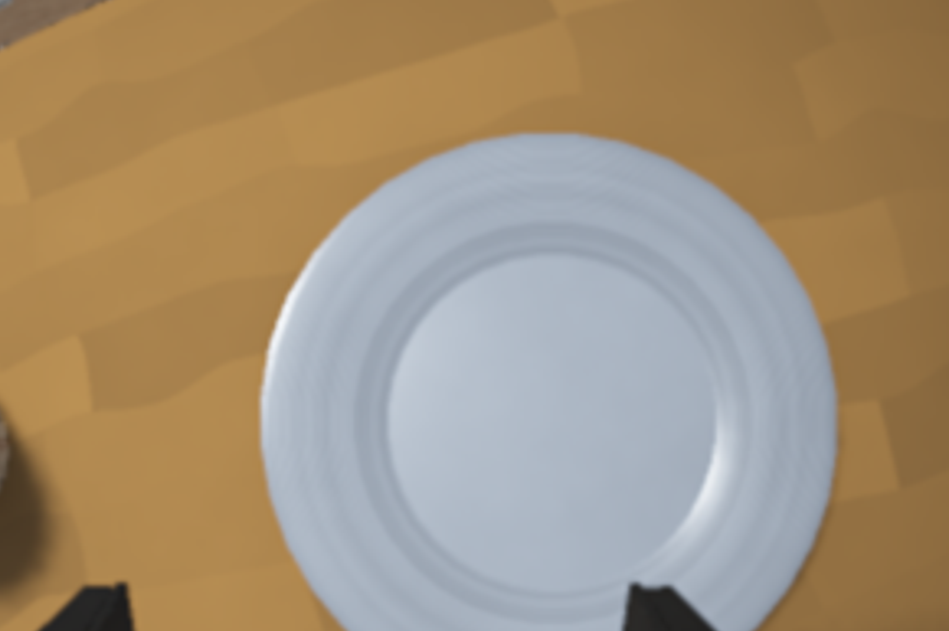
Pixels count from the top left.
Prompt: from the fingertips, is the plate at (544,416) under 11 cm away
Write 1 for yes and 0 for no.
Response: 0

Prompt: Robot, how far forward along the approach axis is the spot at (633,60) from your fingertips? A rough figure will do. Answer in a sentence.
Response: I'd say 25 cm.

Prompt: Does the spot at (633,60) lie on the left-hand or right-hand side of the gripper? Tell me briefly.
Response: From what I can see, right.

